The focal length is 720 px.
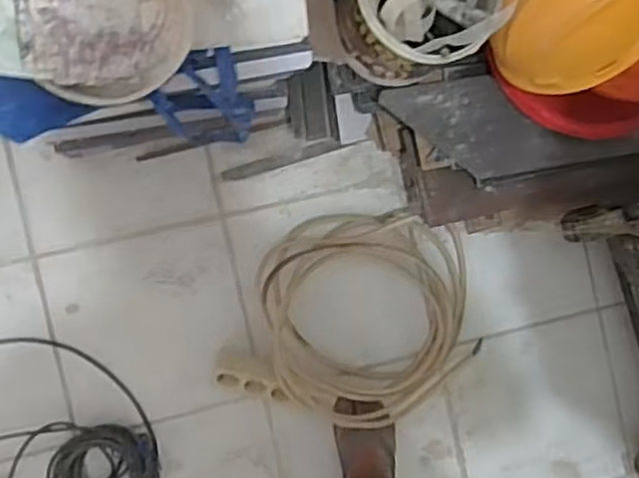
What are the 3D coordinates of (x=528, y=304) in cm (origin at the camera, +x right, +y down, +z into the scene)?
(37.0, 11.5, 125.8)

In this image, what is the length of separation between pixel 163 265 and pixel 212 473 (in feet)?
1.164

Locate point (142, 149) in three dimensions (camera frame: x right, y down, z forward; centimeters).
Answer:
(-28.9, -14.5, 117.1)

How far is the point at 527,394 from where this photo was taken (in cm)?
126.7

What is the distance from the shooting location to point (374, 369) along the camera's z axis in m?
1.217

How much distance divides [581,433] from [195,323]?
0.711m

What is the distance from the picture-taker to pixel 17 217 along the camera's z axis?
1.163 m

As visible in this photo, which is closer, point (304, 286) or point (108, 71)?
point (108, 71)

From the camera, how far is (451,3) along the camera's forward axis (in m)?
0.882

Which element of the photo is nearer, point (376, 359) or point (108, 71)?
point (108, 71)

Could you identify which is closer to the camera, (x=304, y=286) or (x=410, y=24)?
(x=410, y=24)

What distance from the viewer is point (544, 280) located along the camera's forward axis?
125.9cm

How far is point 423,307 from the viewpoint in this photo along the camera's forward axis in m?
1.227

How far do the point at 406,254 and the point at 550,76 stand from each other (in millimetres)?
427

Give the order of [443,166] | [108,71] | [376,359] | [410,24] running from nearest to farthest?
[108,71]
[410,24]
[443,166]
[376,359]

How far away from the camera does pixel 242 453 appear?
1203 millimetres

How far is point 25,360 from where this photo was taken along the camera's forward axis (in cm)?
115.4

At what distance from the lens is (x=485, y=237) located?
1.235 m

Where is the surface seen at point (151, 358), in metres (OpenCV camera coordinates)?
(-0.277, 0.198, 1.188)

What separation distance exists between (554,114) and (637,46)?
0.610 feet

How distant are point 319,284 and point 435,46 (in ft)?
1.551

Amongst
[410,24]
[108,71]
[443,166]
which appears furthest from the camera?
[443,166]

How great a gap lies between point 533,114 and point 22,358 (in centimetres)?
88.4
